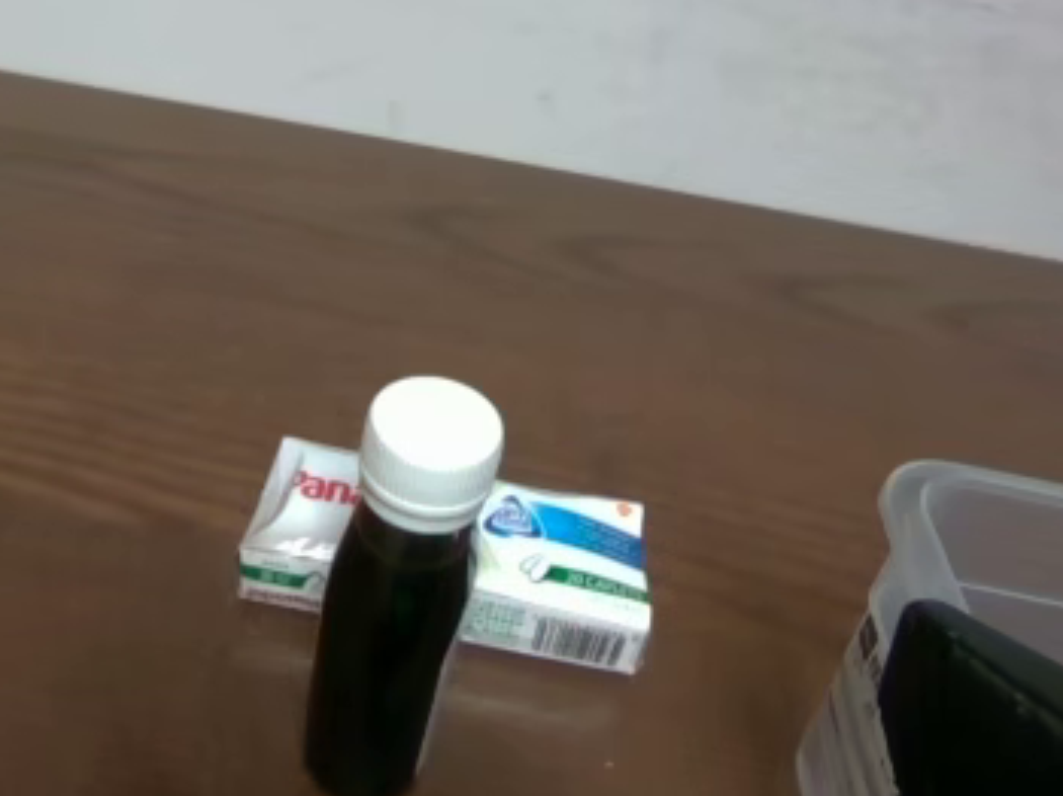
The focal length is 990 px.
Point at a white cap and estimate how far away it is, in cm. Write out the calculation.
Position in the image: (429, 454)
Edges: (415, 529), (445, 380)
Apparent span = sqrt((445 - 415)^2 + (529 - 380)^2) = 152 px
Physical span: about 3.3 cm
Distance = focal length * physical span / apparent span = 990 * 3.3 / 152 = 21.5 cm
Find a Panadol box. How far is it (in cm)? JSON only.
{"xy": [557, 606], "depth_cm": 28.0}
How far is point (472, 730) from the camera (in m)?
0.28
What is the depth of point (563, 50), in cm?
58.0
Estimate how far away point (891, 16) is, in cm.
54.5
